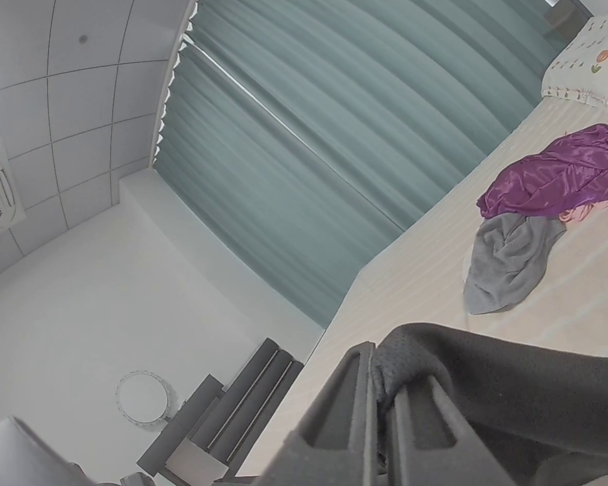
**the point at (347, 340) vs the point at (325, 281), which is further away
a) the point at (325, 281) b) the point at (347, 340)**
a

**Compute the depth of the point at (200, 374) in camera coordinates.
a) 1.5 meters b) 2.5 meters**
b

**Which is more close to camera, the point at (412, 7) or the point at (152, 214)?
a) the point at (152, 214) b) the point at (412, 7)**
b

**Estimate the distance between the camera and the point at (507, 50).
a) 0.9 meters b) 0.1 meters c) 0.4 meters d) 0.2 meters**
a

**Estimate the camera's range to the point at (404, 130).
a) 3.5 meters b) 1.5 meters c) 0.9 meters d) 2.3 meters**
b

